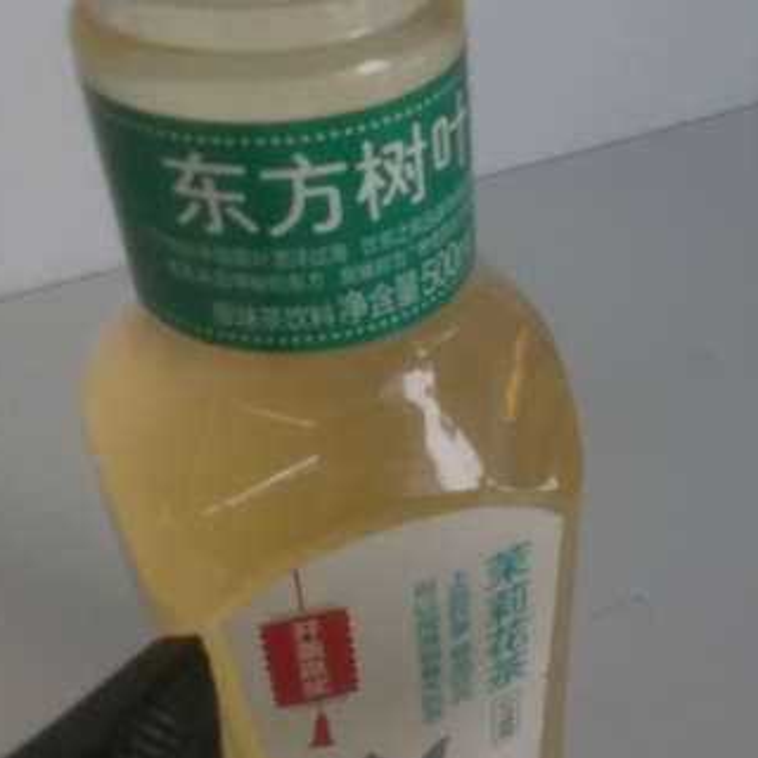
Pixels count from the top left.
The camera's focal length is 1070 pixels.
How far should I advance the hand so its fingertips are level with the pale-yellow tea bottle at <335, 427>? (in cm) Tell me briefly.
About 3.5 cm.
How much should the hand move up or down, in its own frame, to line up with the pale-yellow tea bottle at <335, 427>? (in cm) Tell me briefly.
Nudge it 2.0 cm up.
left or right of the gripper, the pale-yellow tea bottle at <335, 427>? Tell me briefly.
Left, no doubt.
